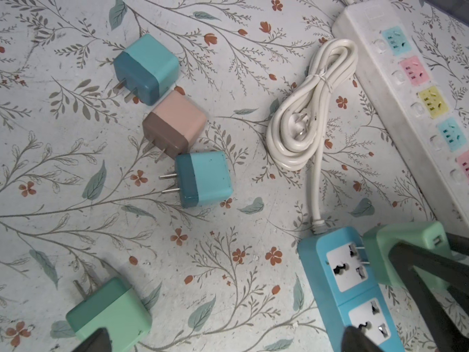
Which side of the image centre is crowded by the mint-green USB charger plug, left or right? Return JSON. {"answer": "right"}
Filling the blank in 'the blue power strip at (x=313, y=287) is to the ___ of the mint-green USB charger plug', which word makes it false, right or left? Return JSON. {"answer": "right"}
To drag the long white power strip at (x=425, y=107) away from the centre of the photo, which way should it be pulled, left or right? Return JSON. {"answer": "right"}
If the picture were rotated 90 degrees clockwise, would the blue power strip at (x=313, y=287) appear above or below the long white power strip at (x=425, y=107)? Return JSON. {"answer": "above"}
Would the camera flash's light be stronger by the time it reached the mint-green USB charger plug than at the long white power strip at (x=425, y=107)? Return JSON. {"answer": "yes"}
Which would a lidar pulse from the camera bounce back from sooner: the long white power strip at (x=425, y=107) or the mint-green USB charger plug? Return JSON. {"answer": "the mint-green USB charger plug"}
